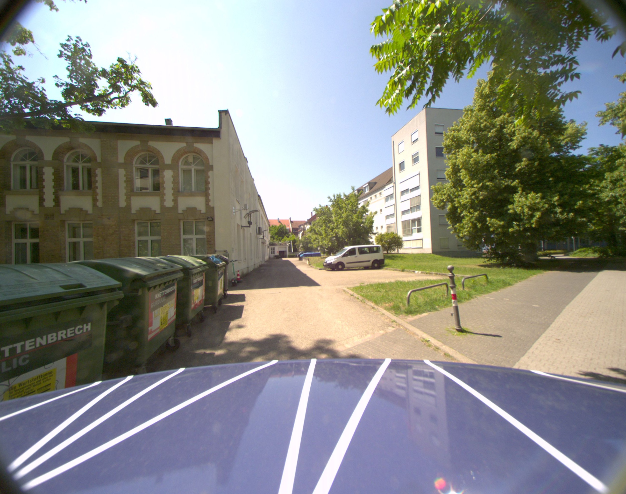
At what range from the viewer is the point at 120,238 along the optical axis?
10469 millimetres

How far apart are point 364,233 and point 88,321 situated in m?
23.9

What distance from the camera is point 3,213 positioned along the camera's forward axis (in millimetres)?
9791

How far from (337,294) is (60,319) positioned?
6928 millimetres

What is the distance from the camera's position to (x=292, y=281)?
39.1ft

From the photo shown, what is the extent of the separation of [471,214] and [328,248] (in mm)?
14465

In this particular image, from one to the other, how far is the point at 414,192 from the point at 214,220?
29.6 m

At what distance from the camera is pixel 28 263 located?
1177 centimetres

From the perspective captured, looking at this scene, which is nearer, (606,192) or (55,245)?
(55,245)

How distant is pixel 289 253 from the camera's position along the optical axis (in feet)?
222

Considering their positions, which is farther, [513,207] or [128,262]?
[513,207]

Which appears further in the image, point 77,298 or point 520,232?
point 520,232

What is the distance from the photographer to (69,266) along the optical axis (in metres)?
10.5

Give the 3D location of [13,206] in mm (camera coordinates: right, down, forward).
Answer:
(-13529, -1940, 9898)

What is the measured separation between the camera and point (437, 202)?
16.1m

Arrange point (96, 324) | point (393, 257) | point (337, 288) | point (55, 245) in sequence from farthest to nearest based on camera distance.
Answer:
point (393, 257) > point (55, 245) > point (337, 288) > point (96, 324)

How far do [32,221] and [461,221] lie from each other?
2435 centimetres

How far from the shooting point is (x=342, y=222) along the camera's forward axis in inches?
942

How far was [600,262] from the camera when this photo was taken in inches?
663

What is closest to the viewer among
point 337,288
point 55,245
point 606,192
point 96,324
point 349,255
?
point 96,324

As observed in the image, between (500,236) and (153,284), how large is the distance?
1706 cm

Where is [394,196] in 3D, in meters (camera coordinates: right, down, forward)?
(13.34, -8.77, 36.29)

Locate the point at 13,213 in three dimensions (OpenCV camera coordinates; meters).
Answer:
(-13.31, -1.60, 9.74)
